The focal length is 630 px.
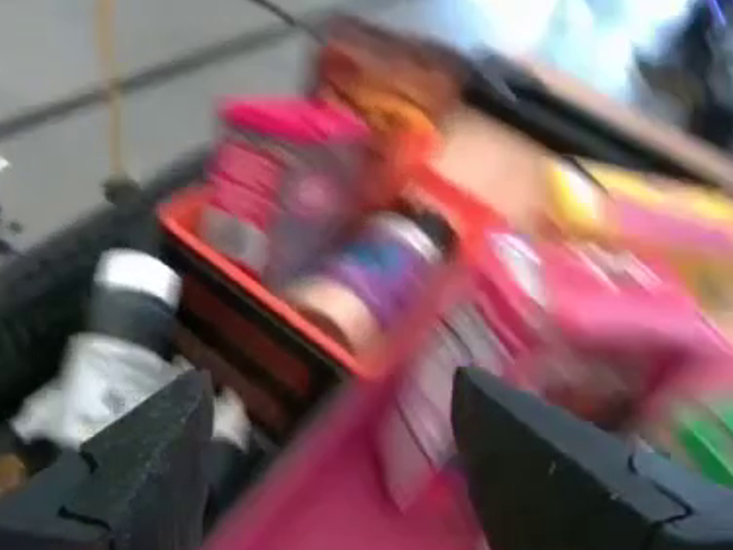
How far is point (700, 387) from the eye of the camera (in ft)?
0.652

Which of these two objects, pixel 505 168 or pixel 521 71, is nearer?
pixel 505 168

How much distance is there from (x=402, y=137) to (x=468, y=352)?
0.477 feet

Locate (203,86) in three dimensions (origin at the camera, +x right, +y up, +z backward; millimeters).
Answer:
(-544, 626, -2043)

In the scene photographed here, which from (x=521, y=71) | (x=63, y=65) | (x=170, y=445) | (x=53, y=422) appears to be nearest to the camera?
(x=170, y=445)

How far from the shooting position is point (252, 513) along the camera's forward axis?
0.176m

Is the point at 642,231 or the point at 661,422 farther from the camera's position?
the point at 642,231

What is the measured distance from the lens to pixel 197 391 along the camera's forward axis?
9.1 centimetres

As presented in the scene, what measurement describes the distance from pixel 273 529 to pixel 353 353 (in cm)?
7.5

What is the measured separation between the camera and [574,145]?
0.546 m

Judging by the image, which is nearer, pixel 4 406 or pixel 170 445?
pixel 170 445

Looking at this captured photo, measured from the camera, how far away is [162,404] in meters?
0.086

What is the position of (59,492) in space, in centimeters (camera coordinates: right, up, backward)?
(-3.1, -2.2, -6.0)

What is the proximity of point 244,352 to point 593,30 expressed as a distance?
3.592 metres

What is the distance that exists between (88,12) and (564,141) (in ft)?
7.077

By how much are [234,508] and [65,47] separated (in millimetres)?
2157

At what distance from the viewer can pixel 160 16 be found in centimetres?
230.7

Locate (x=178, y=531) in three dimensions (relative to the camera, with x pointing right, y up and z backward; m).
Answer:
(-0.024, -0.033, -0.079)

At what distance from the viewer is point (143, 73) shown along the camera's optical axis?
1.987 meters

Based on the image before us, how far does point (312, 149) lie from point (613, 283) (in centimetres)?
12.6

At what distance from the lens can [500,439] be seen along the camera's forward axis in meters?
0.091

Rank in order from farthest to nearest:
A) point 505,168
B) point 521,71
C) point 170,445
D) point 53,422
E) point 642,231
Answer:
point 521,71 > point 505,168 > point 642,231 > point 53,422 > point 170,445

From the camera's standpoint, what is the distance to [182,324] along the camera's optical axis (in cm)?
26.7
